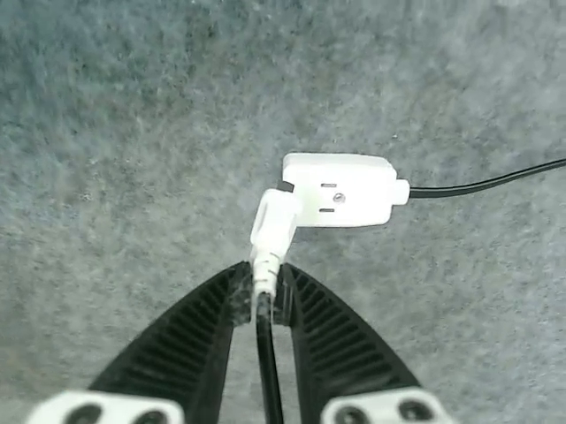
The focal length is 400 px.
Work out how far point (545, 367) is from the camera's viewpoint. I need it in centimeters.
Depth: 25.0 cm.

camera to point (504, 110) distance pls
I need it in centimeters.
17.7 cm.

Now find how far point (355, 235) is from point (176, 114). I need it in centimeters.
About 10.4 cm apart.

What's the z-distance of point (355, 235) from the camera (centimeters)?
The depth is 20.4 cm.

